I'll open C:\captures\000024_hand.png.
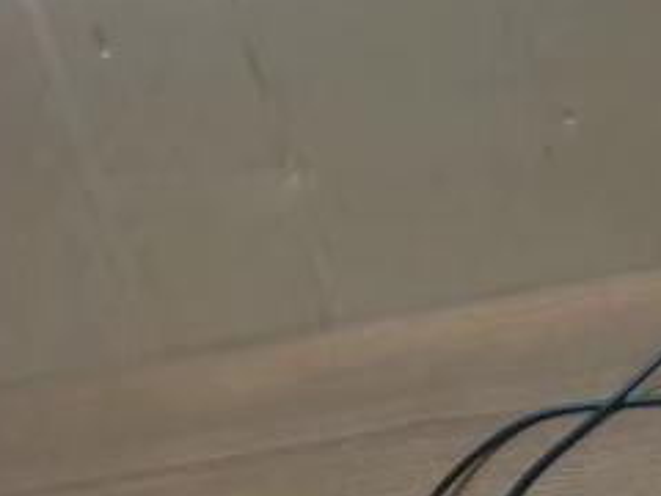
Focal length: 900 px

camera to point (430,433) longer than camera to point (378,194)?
no
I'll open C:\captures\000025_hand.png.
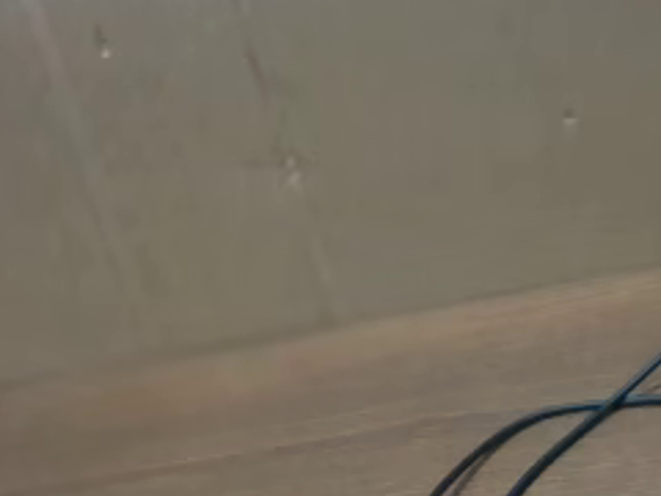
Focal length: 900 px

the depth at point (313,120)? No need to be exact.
618 millimeters
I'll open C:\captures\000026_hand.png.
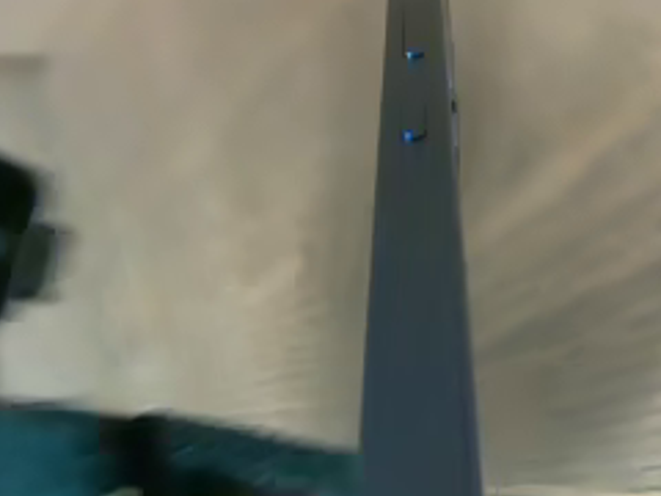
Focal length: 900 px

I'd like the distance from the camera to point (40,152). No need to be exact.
905 millimeters
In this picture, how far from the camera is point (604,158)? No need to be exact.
271 millimeters
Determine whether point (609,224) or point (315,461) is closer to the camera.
point (315,461)
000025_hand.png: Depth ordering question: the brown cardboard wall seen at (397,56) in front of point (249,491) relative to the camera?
no
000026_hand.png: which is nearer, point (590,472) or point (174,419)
point (174,419)
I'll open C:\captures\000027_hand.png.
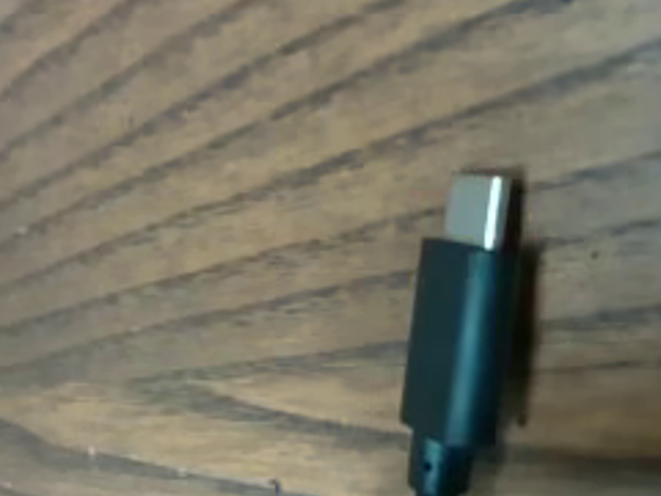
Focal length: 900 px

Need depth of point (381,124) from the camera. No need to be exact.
102 millimeters
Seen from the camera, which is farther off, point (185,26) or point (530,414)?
point (185,26)
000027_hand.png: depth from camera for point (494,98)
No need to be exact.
91 millimeters
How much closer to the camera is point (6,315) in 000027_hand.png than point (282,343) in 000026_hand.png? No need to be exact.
344 millimeters
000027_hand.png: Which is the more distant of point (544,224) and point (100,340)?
point (100,340)
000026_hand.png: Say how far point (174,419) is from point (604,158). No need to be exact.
148 millimeters
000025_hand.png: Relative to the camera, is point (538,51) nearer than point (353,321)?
yes
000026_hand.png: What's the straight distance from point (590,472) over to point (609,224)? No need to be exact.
89 millimeters
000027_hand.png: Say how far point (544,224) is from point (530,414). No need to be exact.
22 millimeters
